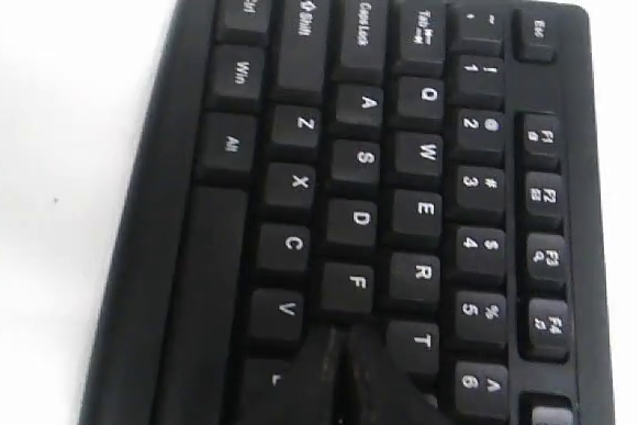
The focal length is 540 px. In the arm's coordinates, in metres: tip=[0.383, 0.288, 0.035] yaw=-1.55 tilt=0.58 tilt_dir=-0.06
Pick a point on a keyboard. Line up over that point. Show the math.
Keyboard: at (376, 161)
Going straight down, the gripper lands at: (333, 389)
Offset right in the image ≈ 0.012 m
Offset up in the image ≈ 0.067 m
Image right, in the arm's axes = (cos(yaw), sin(yaw)) = (cos(-1.55), sin(-1.55)) = (0.021, -1.000)
Image up, in the arm's axes = (-sin(yaw), cos(yaw)) = (1.000, 0.021)
Move = offset right * image right + offset up * image up = 0.012 * (0.021, -1.000) + 0.067 * (1.000, 0.021) = (0.067, -0.011) m
Target = tip + move = (0.383, 0.288) + (0.067, -0.011) = (0.450, 0.277) m
Length of the move = sqrt(0.067^2 + (-0.011)^2) = 0.068 m
Lined up to begin with (within 0.02 m)? 0.068 >= 0.02, so no
